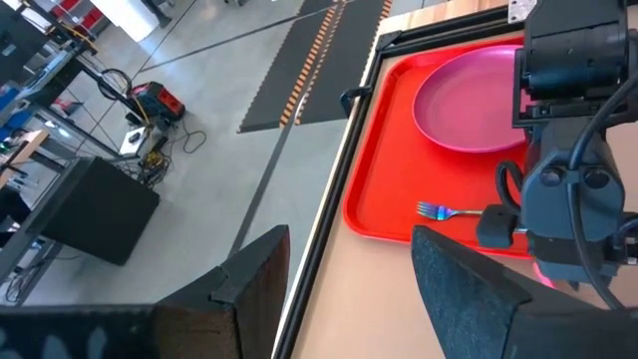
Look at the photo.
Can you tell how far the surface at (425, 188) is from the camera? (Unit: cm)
56.5

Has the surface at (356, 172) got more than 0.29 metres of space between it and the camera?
Yes

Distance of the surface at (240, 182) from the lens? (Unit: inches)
93.0

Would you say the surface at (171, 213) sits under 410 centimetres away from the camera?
Yes

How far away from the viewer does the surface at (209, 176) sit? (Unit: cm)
259.8

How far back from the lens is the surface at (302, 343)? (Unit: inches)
20.6

